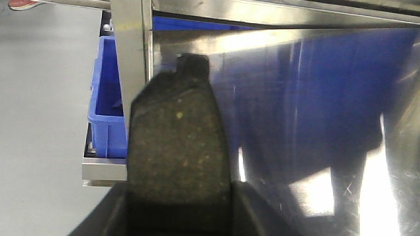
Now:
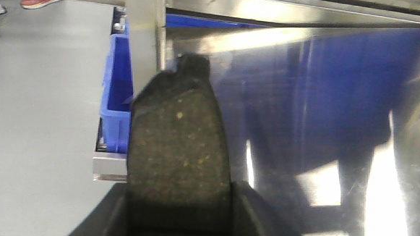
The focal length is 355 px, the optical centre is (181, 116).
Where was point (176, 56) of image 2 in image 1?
[163, 60]
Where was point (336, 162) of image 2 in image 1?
[328, 169]
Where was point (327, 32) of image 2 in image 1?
[317, 34]
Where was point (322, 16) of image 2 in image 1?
[311, 17]
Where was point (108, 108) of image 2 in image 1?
[96, 112]
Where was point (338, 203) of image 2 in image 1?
[332, 213]
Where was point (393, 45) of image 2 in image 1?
[384, 46]
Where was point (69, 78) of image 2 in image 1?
[58, 80]
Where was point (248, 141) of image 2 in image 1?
[240, 147]
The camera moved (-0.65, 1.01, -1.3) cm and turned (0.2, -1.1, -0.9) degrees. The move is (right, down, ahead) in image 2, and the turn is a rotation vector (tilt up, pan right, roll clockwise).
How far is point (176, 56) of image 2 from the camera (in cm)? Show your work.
Match in image 1: (163, 60)
Lens distortion: small
Corrected for the turn = (163, 60) rotated by (-0.2, 1.1, 0.9) degrees = (171, 61)
Disparity in x = 171 - 176 = -5 px, too small to triangulate
Estimated depth: about 57.2 cm
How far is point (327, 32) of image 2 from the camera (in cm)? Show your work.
Match in image 1: (317, 34)
Lens distortion: small
Corrected for the turn = (317, 34) rotated by (-0.2, 1.1, 0.9) degrees = (326, 37)
Disparity in y = 37 - 32 = 5 px, too small to triangulate
Estimated depth: about 60.9 cm
